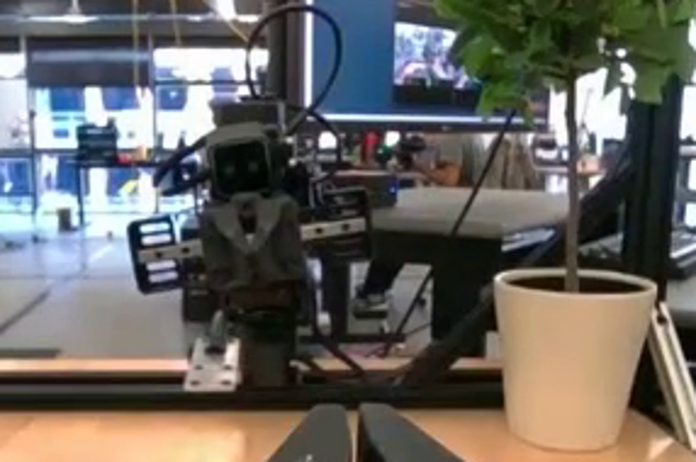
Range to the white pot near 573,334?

632mm

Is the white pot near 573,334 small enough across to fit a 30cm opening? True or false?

true

